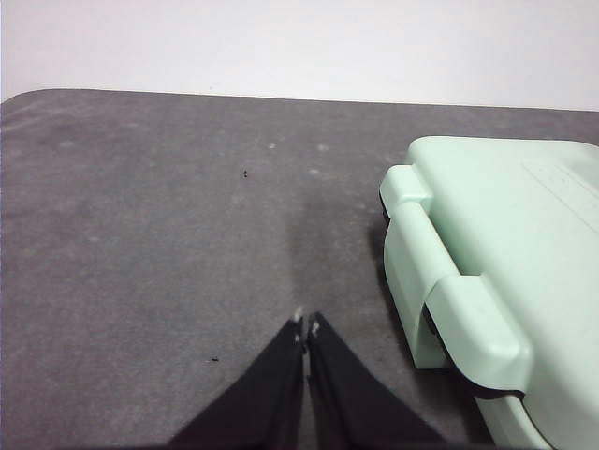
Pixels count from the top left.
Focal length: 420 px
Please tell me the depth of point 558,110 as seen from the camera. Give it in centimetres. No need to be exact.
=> It's 73 cm away.
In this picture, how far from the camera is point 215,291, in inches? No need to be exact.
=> 12 in, roughly.
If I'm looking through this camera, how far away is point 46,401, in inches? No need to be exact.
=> About 9 in from the camera.
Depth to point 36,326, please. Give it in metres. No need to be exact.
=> It's roughly 0.26 m from the lens.
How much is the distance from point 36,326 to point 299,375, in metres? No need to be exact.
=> 0.23 m
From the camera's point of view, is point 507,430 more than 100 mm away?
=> Yes
